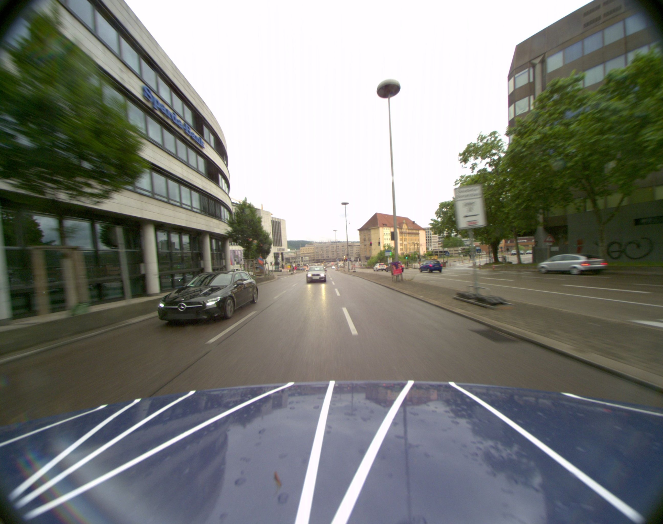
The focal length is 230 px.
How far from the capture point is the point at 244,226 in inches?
780

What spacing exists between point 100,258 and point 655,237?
4013 centimetres

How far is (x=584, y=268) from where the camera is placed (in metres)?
16.0

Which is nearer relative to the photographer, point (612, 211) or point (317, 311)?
point (317, 311)

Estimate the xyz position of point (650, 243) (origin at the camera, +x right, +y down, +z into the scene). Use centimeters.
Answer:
(2683, -179, 1968)

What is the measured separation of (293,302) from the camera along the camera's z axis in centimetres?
1023

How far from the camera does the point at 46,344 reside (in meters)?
4.87

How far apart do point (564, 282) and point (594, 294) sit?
17.8ft

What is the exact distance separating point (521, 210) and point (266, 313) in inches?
1063

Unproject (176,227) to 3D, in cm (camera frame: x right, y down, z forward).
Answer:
(-1229, -288, 1827)

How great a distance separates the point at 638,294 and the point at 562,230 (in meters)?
27.0

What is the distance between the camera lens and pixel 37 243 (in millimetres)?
14018

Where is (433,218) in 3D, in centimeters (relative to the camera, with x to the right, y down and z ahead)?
(1656, -751, 3821)

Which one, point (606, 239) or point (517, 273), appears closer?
point (517, 273)

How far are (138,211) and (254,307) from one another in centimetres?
1067

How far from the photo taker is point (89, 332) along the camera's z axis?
574 centimetres

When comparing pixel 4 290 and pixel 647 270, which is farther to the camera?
pixel 647 270

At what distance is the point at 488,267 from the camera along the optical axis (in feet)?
108

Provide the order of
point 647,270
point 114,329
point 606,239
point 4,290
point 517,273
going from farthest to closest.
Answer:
point 606,239, point 517,273, point 647,270, point 4,290, point 114,329

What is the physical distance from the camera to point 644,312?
6021mm

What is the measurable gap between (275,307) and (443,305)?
6178 mm

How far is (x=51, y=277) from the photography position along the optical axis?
10.4 meters

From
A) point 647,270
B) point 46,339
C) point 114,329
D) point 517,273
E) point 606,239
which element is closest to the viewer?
point 46,339
